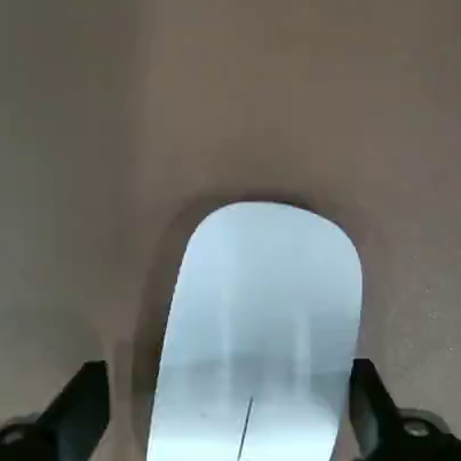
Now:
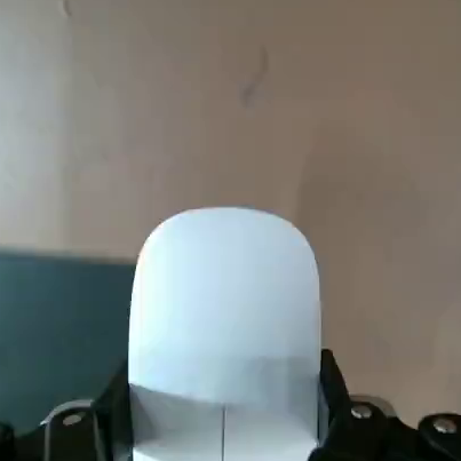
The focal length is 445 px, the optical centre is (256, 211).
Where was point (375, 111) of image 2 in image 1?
out of view
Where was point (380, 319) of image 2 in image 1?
out of view
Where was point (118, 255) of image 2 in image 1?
out of view
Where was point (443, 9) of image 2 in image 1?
out of view
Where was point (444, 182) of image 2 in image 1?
out of view
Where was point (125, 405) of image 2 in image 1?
on the gripper
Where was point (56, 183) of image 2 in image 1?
out of view
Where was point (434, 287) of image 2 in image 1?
out of view
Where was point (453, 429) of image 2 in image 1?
on the gripper
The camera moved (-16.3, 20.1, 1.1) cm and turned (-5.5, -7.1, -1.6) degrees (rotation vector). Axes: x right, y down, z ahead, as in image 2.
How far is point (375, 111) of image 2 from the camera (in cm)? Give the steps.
Same point in image 1: out of view, so can't triangulate
Depth by eye: about 17.7 cm
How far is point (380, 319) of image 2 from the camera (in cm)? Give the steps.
Same point in image 1: out of view, so can't triangulate
Depth by eye: about 19.3 cm
